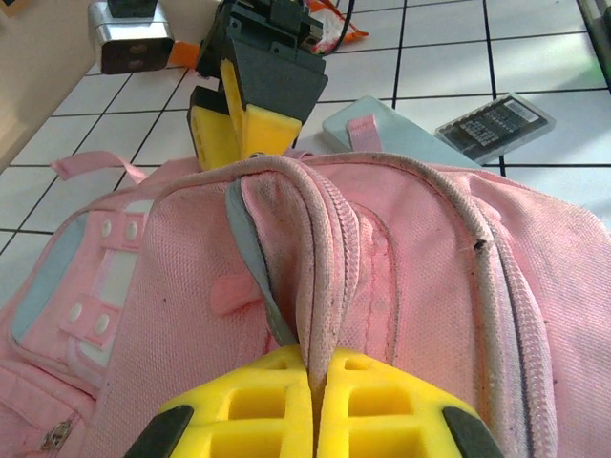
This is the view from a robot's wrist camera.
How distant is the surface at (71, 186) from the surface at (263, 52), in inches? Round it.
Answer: I get 14 inches.
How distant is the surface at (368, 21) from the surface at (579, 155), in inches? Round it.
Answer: I get 13 inches.
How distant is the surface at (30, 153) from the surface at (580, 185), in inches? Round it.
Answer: I get 25 inches.
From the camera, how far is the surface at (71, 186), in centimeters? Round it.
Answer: Depth: 45 centimeters.
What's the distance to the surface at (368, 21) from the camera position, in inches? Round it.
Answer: That's 20 inches.
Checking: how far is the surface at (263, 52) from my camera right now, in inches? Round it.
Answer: Roughly 8 inches from the viewpoint.
